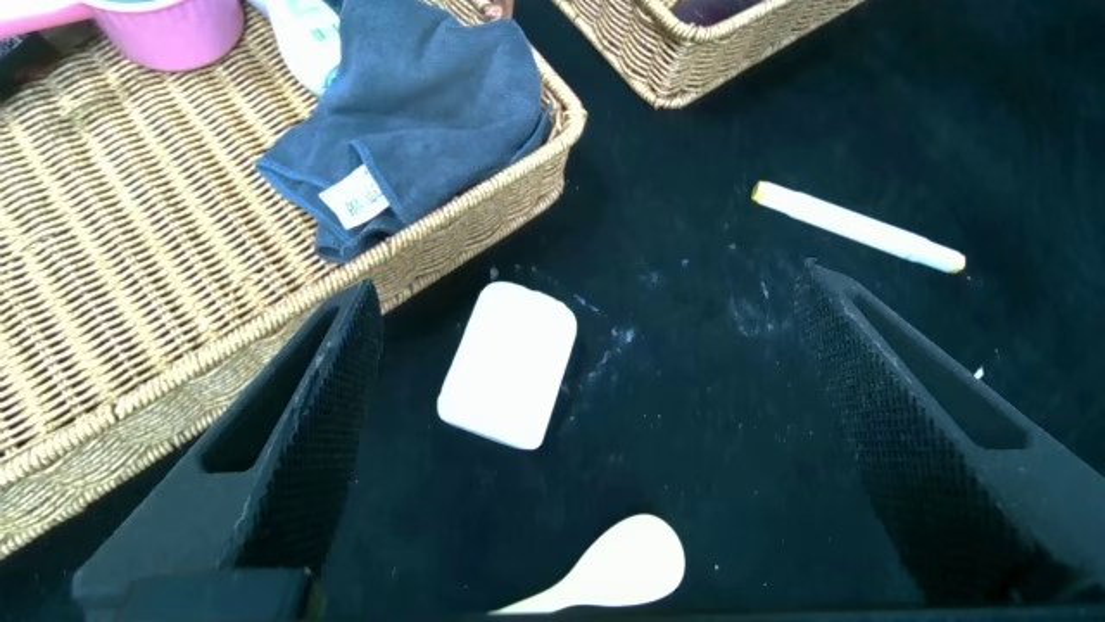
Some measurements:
Let's figure out how wide the soap bar at (501, 389) is. Answer in a sentence. The width of the soap bar at (501, 389) is 0.058 meters.
Guess how far the soap bar at (501, 389) is from the lens. Answer in a sentence. From where the picture was taken, the soap bar at (501, 389) is about 0.298 meters away.
Determine the length of the soap bar at (501, 389). Answer in a sentence. The true length of the soap bar at (501, 389), not its pixel size, is 0.084 meters.
